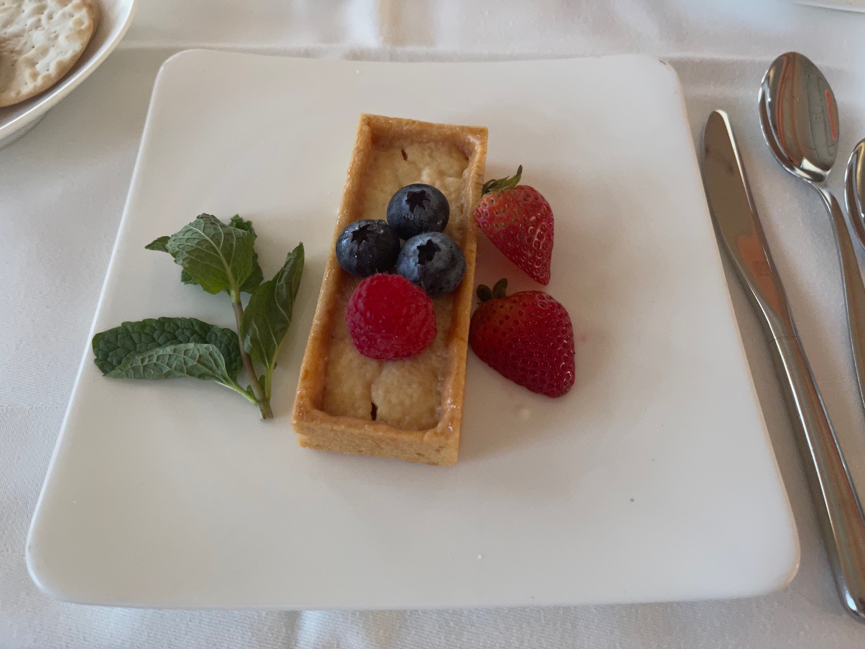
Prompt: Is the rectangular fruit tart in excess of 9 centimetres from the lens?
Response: Yep

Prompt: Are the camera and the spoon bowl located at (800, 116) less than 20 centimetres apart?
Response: Nope

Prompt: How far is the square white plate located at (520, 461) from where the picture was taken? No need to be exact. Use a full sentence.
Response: In camera coordinates, the square white plate located at (520, 461) has a depth of 22 centimetres.

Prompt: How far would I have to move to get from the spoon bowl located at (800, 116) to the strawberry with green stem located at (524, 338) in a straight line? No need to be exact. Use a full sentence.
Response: The Euclidean distance from the spoon bowl located at (800, 116) to the strawberry with green stem located at (524, 338) measures 16 centimetres.

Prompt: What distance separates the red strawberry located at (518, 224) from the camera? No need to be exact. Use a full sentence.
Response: The camera is separated from the red strawberry located at (518, 224) by 23 centimetres.

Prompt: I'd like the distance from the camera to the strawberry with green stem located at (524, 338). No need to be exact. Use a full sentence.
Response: The image puts the strawberry with green stem located at (524, 338) at a depth of 23 centimetres.

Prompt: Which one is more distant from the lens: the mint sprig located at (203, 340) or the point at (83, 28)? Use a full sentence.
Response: Of the two, the mint sprig located at (203, 340) and the point at (83, 28), the farther is the point at (83, 28).

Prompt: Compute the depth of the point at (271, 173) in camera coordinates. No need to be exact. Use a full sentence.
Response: The image puts the point at (271, 173) at a depth of 27 centimetres.

